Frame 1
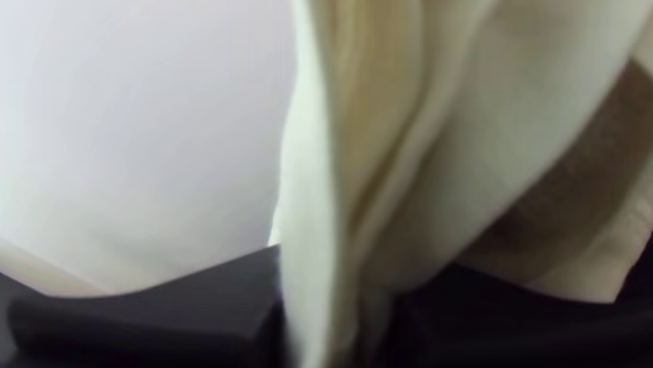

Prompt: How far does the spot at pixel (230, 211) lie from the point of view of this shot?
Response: Estimated at 743 mm.

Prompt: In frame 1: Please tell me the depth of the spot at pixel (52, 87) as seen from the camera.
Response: About 529 mm.

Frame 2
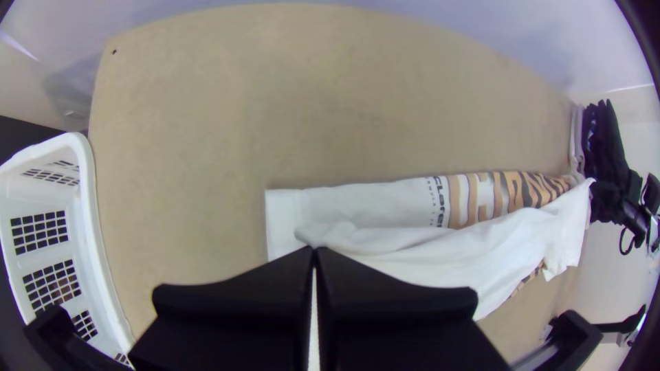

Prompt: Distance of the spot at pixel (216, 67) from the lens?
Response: Looks like 199 mm.

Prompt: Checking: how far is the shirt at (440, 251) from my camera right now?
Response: Around 206 mm.

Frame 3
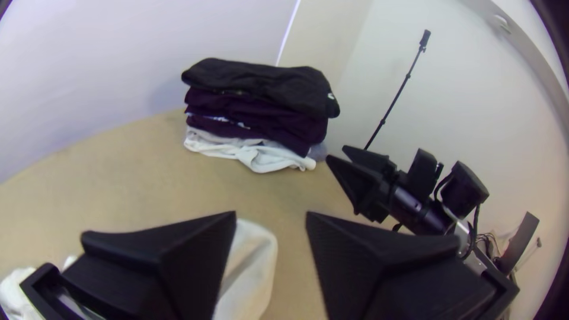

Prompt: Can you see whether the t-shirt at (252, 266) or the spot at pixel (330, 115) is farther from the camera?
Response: The spot at pixel (330, 115) sits farther back.

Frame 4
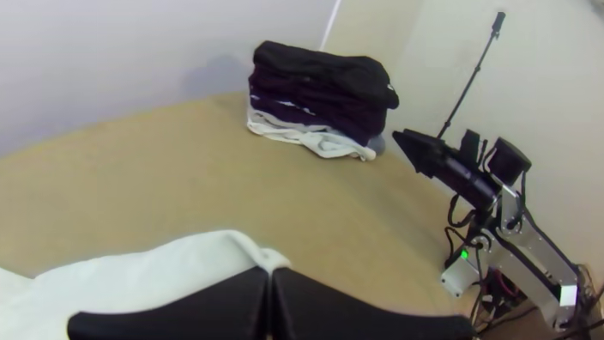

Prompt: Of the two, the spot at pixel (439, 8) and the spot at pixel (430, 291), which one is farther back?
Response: That would be the spot at pixel (439, 8).

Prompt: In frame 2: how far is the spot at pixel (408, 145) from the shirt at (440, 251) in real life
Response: The distance is about 113 mm.

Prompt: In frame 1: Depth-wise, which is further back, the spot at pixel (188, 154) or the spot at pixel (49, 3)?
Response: The spot at pixel (188, 154), I'd say.

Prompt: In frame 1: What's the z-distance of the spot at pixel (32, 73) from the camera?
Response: Roughly 508 mm.

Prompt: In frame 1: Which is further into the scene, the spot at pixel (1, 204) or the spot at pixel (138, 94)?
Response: The spot at pixel (1, 204), it's more distant.

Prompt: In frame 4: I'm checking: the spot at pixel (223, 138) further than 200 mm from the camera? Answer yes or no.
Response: yes

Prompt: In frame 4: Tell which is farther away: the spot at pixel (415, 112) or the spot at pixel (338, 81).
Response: The spot at pixel (415, 112) is further.

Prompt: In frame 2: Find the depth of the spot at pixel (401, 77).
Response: About 228 mm from the camera.

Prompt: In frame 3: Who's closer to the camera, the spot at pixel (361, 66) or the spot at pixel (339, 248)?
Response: The nearer one is the spot at pixel (339, 248).

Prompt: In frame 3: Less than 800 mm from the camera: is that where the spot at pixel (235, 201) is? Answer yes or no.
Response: yes

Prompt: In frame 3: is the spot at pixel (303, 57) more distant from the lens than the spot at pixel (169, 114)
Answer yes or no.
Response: yes

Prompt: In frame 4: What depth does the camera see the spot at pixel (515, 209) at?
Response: Estimated at 378 mm.

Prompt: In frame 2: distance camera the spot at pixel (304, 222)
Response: Around 206 mm.

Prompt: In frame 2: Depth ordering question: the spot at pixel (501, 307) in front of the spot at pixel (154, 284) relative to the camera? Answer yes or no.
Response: no

